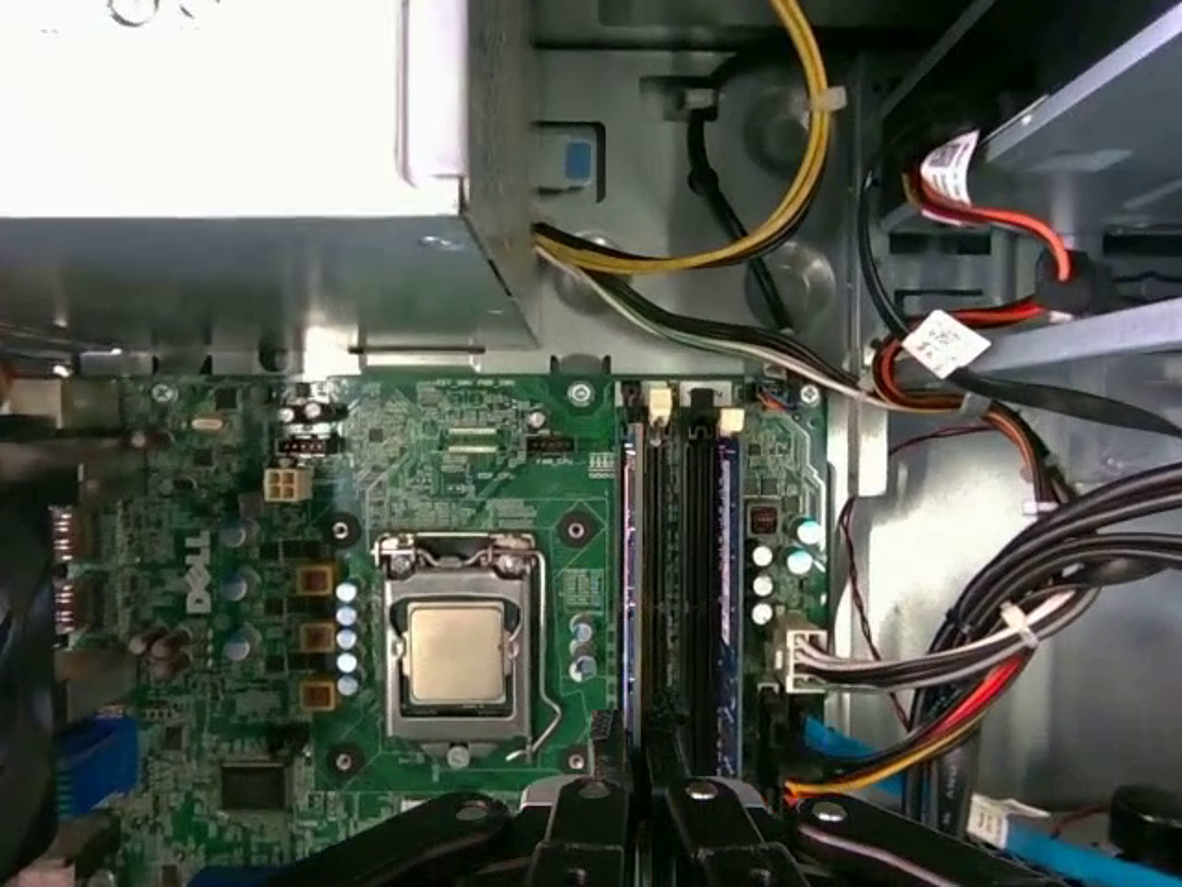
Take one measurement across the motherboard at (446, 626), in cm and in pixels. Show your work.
Physical size ≈ 23.8 cm
Endpoints: (69, 633), (822, 621)
Apparent size = √((822 - 69)² + (633 - 621)²) = 753 px
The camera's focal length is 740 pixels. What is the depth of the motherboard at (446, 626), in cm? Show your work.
Distance from the camera = focal length · physical size / apparent size = 740 · 23.8 / 753 = 23.4 cm
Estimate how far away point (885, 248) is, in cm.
23.9
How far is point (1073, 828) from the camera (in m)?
0.233
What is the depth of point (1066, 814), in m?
0.245
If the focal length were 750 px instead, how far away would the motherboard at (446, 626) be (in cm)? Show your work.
Distance from the camera = focal length · physical size / apparent size = 750 · 23.8 / 753 = 23.7 cm
